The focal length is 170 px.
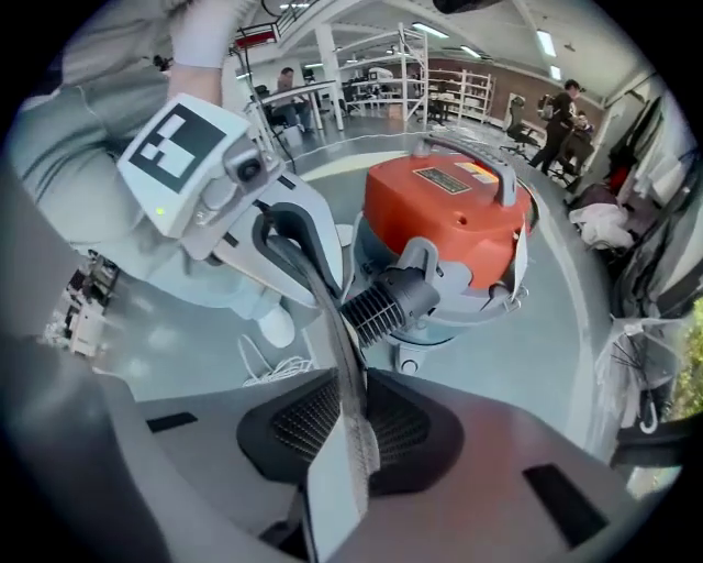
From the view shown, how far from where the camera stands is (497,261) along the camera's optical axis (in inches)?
5.12

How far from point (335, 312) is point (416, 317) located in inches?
2.76

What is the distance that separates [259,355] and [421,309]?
0.54 meters

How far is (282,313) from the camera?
506mm

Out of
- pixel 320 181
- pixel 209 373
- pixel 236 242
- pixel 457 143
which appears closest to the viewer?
pixel 236 242

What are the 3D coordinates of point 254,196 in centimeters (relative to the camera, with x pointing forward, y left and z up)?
(10.0, 6.9, 6.3)

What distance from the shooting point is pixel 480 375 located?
370mm

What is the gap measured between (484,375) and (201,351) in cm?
99.1

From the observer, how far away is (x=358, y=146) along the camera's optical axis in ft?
4.35

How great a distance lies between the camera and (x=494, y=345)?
1.296 ft

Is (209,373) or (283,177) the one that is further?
(209,373)

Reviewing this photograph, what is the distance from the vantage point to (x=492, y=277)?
0.467 feet

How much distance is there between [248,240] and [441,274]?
0.16 m

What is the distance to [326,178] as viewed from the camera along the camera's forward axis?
3.313 feet

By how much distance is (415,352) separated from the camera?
0.38 metres

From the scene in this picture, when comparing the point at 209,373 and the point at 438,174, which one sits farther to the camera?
the point at 209,373

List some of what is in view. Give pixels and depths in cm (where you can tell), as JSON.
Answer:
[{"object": "vacuum cleaner", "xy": [450, 208], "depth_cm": 12.7}, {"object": "grey floor", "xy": [570, 330]}]

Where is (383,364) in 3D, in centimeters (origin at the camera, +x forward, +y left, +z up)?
(41.1, -8.7, -21.0)
